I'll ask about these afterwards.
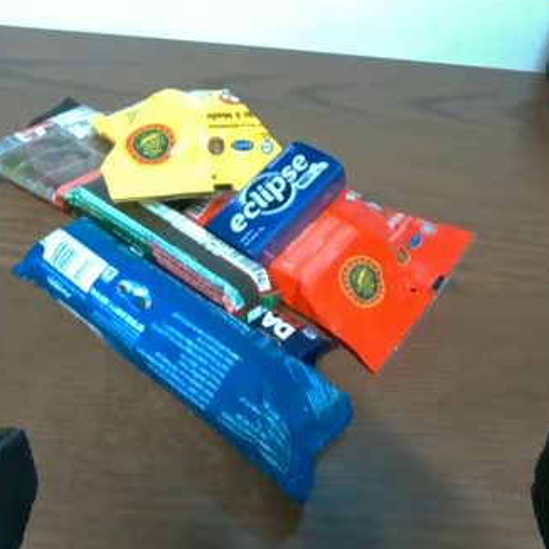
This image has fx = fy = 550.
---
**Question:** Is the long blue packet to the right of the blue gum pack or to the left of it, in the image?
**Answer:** left

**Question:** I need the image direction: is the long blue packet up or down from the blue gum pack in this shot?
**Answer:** down

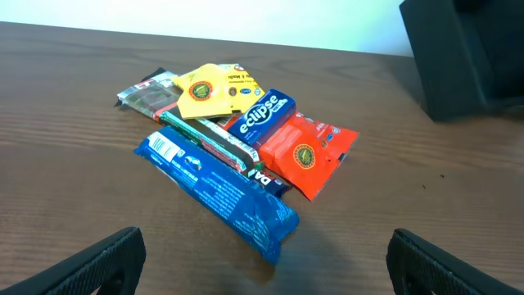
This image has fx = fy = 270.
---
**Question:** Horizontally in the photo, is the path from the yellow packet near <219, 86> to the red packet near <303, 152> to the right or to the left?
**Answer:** right

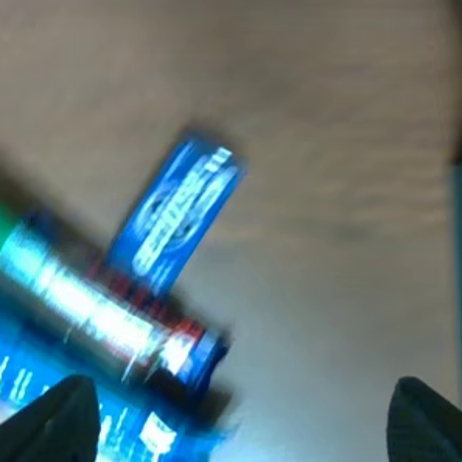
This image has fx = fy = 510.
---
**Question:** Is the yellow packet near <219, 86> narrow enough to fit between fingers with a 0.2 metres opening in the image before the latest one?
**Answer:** yep

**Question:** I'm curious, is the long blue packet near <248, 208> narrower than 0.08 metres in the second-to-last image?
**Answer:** yep

